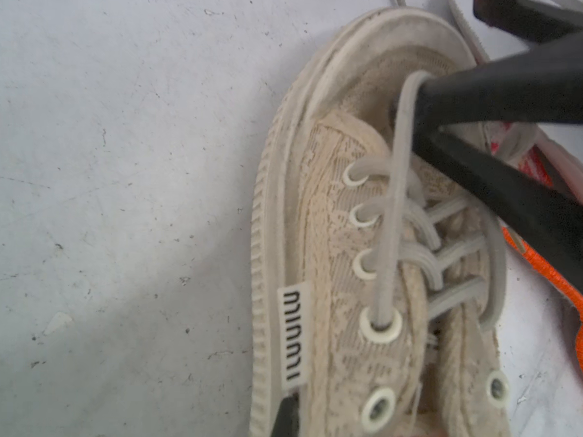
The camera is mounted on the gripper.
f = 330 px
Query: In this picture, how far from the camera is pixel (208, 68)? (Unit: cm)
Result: 16.7
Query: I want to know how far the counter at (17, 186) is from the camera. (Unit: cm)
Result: 12.9
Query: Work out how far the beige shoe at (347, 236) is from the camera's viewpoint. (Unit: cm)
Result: 9.4
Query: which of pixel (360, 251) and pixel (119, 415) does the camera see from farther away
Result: pixel (119, 415)
